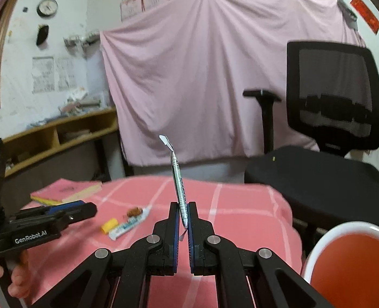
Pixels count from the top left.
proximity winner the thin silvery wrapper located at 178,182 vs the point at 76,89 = thin silvery wrapper located at 178,182
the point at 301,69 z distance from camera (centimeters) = 52.9
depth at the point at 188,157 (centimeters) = 108.7
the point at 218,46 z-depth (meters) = 0.810
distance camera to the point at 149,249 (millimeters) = 67
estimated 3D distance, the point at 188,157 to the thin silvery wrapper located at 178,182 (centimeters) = 96.9
